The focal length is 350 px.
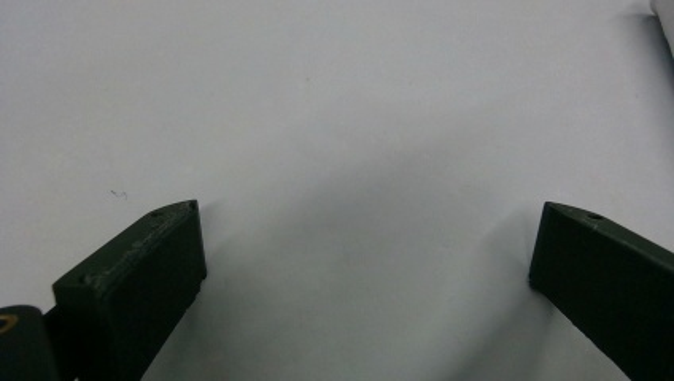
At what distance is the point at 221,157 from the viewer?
119 millimetres

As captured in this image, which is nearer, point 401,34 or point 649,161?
point 649,161

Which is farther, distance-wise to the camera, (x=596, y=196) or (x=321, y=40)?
(x=321, y=40)

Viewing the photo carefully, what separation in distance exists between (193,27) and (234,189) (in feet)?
0.271

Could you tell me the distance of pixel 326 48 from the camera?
0.141 m

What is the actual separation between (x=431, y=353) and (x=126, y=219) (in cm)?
10.1

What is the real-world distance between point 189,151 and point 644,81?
6.71 inches

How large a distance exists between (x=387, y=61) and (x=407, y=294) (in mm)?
89

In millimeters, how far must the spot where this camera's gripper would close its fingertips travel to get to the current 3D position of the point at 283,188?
28

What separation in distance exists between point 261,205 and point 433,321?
0.062 meters

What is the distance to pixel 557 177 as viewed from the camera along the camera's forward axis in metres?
0.113

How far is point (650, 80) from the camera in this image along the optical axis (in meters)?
0.130

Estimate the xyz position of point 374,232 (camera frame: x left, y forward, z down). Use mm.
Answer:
(-11, 107, 13)

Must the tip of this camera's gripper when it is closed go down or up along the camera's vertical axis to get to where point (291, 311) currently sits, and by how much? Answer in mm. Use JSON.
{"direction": "down", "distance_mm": 27}

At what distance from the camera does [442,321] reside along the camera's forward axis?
0.312 feet

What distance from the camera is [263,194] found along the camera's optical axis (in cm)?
11.3

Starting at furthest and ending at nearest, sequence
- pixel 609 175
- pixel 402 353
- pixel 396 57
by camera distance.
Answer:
pixel 396 57 → pixel 609 175 → pixel 402 353

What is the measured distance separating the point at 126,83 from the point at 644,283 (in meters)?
0.167

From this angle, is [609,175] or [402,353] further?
[609,175]

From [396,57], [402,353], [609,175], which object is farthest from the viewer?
[396,57]

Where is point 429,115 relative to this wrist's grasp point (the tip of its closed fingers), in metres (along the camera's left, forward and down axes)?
(-0.024, 0.011, -0.035)

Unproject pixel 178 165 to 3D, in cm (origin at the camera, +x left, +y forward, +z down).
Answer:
(5.4, 11.8, -0.9)

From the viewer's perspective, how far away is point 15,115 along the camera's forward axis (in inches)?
5.09

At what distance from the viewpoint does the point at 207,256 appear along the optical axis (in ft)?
0.344

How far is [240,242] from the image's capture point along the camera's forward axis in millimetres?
106

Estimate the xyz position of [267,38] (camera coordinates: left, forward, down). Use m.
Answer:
(0.029, 0.144, -0.064)

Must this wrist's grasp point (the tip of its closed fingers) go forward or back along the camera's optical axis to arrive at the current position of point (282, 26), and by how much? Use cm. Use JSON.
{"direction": "forward", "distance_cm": 3.3}
